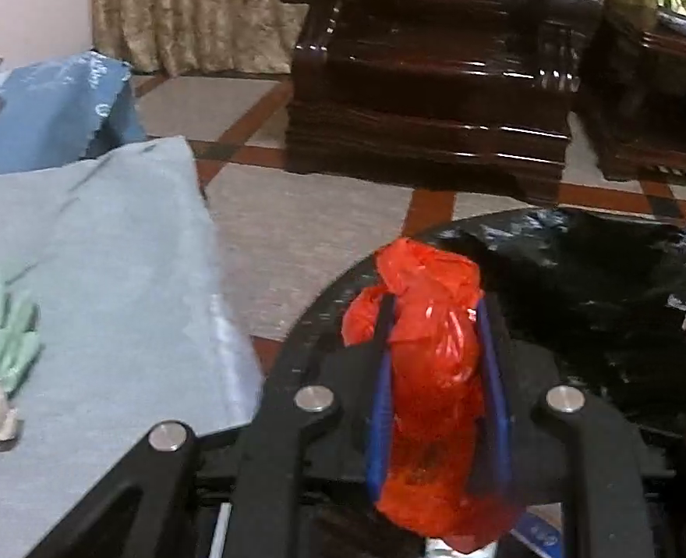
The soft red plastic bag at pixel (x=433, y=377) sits 0.102m from the camera.
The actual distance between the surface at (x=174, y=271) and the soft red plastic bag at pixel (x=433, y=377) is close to 0.272m.
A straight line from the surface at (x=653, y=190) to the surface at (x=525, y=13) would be 0.755m long.
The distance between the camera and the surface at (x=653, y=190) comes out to 1.286m.
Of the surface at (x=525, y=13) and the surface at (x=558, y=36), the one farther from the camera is the surface at (x=525, y=13).
